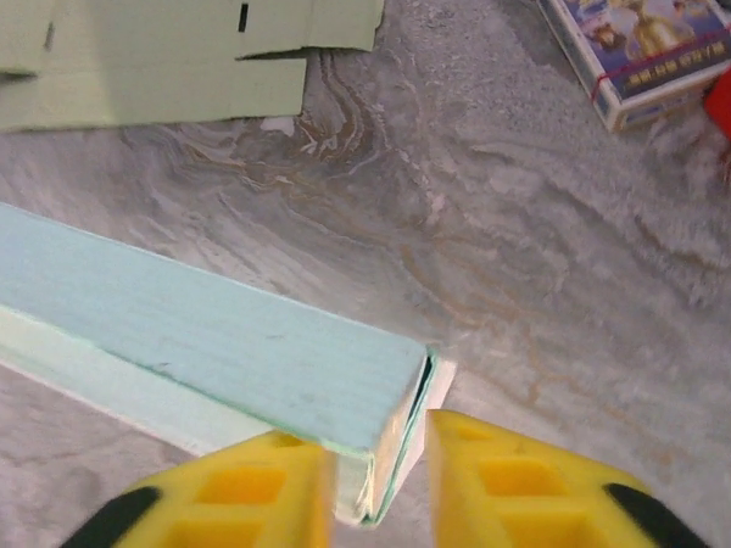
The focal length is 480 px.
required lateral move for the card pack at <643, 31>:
Right.
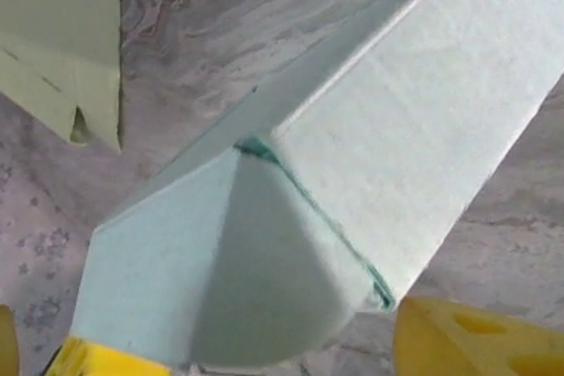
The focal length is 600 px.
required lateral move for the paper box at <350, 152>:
Right.
